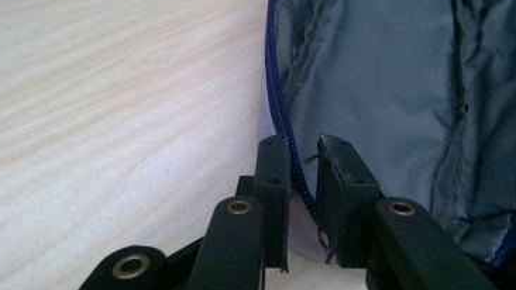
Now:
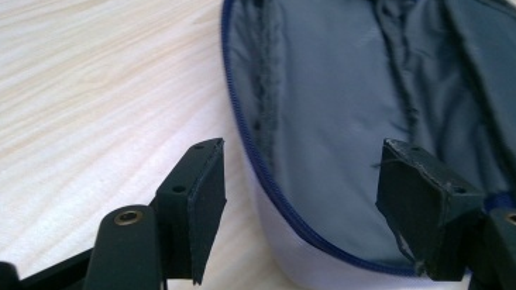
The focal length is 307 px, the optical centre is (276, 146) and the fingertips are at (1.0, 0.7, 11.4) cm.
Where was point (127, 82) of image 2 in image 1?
[194, 65]
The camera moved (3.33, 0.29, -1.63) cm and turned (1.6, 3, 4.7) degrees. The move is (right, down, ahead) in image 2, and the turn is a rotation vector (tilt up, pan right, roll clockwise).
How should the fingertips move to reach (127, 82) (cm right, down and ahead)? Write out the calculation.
Same point in image 1: (194, 65)
Lens distortion: small
Without the rotation = (194, 65) rotated by (-1.6, -3, -4.7) degrees = (171, 81)
Parallax in x = 171 - 127 = 44 px
Pixels from centre = 171 - 276 = -105 px
Depth = (focal length * move right - pixels from centre * move ahead) / parallax = (307 * 3.33 - (-105) * (-1.63)) / 44 = (1022.31 - 171.15) / 44 = 851.16 / 44 = 19.3 cm
Right of the camera = (x - centre x) * depth / focal length = (127 - 276) * 19.3 / 307 = -9.4 cm
Down from the camera = (y - centre y) * depth / focal length = (82 - 146) * 19.3 / 307 = -4.0 cm
Offset = (right, down, depth) - fingertips = (-9.4, -4.0, 19.3) - (1.0, 0.7, 11.4) = (-10.4, -4.7, 7.9) cm
Between the fingers? no
